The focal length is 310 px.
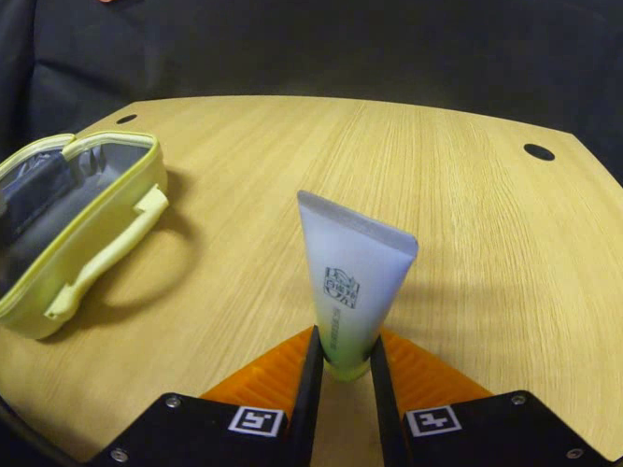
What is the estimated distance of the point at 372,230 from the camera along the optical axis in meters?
0.082

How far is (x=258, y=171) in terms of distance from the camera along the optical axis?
14.35 inches

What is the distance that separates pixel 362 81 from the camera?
1.598 ft

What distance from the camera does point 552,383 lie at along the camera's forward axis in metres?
0.139

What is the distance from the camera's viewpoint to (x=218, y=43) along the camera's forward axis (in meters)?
0.477

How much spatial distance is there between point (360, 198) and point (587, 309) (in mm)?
269

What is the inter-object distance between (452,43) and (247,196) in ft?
1.414

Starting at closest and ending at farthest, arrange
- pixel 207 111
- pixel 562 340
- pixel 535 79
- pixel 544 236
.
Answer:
pixel 562 340 < pixel 544 236 < pixel 535 79 < pixel 207 111

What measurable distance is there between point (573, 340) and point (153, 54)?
3.005 ft

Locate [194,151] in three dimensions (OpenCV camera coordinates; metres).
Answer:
(-0.183, -0.137, 0.421)

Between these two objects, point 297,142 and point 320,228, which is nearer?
point 320,228

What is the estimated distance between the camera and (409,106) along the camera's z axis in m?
0.496

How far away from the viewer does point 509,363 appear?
0.535 feet

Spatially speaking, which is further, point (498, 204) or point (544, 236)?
point (498, 204)

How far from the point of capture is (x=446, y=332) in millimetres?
193

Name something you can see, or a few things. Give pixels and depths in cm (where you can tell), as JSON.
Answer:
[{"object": "case", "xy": [60, 234]}, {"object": "small tube", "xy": [353, 286], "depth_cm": 9.2}]

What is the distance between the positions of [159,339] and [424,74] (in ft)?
1.875

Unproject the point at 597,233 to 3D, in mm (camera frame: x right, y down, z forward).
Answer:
(332, 13, 230)
